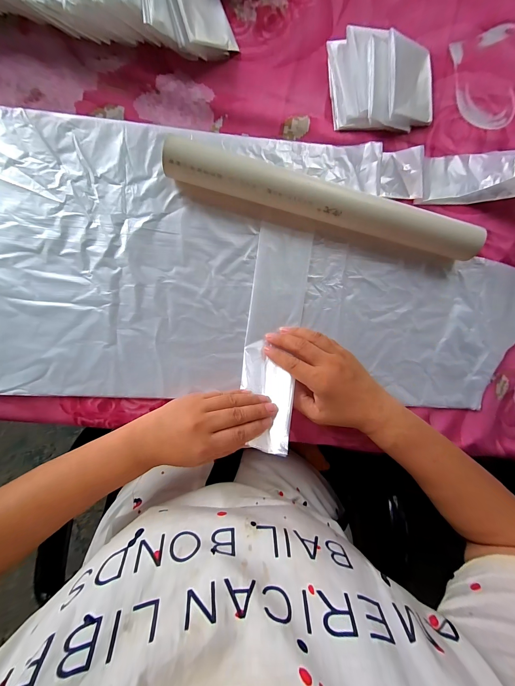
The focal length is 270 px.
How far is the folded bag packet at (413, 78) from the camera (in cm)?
30.6
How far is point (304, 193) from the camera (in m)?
0.276
